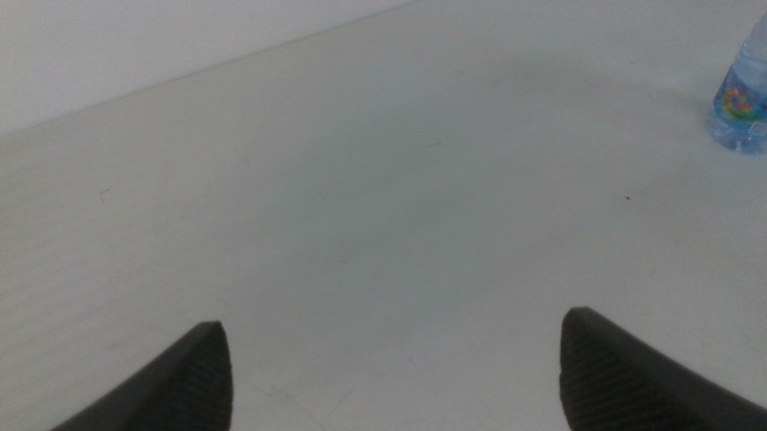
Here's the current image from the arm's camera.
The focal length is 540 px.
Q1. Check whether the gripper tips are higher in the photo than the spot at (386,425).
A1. Yes.

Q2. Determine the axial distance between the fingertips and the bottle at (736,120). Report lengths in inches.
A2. Projected onto the approach axis, the distance from the fingertips to the bottle at (736,120) comes to 12.8 in.

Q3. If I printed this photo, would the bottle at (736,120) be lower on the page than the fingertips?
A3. No.

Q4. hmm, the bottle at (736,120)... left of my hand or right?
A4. Horizontally, the bottle at (736,120) is offset from the gripper to the right.

